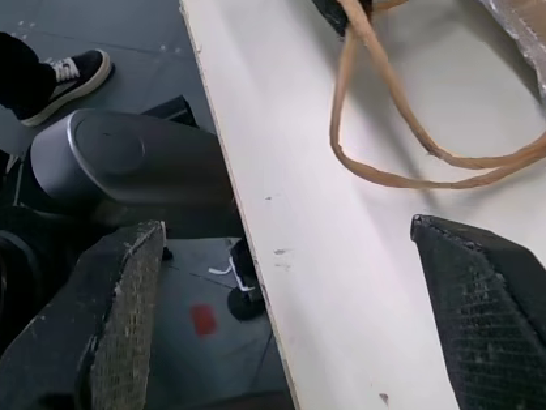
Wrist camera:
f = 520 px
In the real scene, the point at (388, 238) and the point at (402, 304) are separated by 1.0 inches, point to point.
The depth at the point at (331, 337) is 7.5 inches.
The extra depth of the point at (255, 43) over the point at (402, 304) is 2.3 inches.
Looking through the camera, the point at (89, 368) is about 2.4 inches away.
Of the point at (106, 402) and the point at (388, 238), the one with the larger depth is the point at (388, 238).
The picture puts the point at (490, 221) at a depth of 7.5 inches.
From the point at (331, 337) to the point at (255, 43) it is 5.6 inches.
